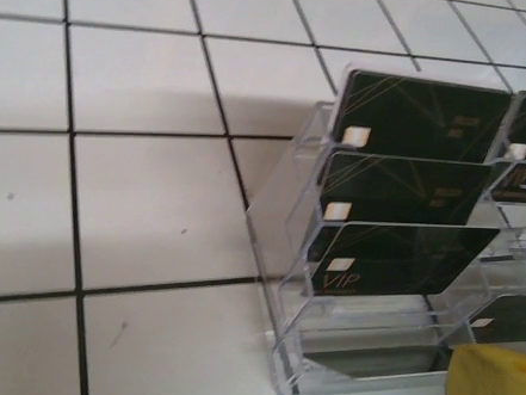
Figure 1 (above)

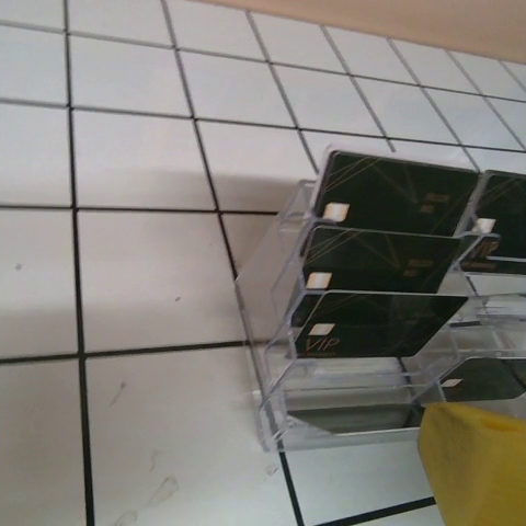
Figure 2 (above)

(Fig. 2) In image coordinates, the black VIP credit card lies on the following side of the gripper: right.
